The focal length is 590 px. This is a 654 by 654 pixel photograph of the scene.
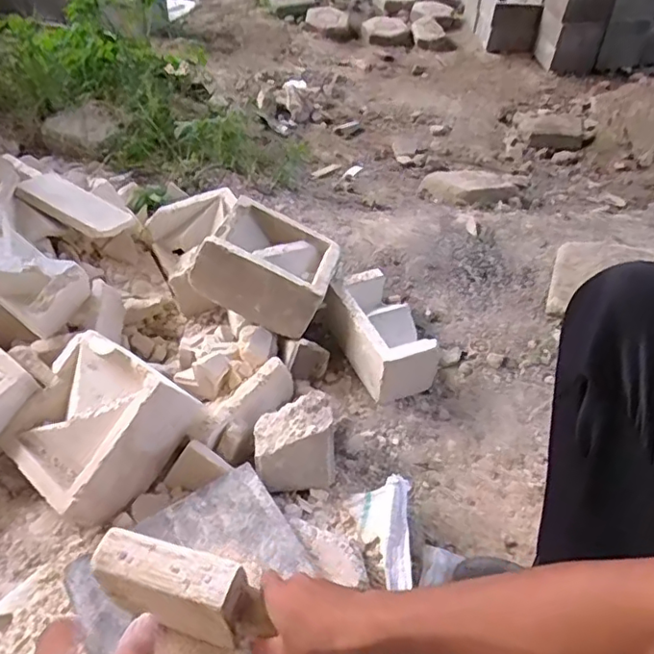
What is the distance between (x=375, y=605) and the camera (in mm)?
473

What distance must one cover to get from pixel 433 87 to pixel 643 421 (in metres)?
2.23

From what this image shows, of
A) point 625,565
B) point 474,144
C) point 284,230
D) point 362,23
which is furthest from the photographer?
point 362,23

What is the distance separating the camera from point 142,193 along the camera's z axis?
1.20m

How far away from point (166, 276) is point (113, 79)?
82.9 cm

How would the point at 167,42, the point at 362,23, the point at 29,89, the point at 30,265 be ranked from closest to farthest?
1. the point at 30,265
2. the point at 29,89
3. the point at 167,42
4. the point at 362,23

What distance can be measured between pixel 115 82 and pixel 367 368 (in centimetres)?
122.6

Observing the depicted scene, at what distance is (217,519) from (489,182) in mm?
1226

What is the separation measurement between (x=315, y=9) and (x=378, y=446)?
2.38 meters

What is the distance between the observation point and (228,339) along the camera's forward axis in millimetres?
997

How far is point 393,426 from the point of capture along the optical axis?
88.5 centimetres

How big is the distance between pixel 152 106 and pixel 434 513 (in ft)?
4.13

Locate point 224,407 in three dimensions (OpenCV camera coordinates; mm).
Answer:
(-140, 110, 805)

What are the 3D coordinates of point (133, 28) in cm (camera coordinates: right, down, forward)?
(-57.5, -88.6, 174.6)

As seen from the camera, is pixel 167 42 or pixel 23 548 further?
pixel 167 42

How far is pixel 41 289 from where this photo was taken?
2.840ft

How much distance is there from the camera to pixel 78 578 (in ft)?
2.16

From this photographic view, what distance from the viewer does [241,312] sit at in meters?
0.93

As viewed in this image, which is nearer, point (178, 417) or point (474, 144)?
point (178, 417)

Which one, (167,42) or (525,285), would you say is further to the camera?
(167,42)

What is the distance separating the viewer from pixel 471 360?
955 mm

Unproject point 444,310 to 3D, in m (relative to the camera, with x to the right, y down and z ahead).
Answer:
(0.211, -0.030, 1.052)

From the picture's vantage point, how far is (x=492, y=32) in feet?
7.86
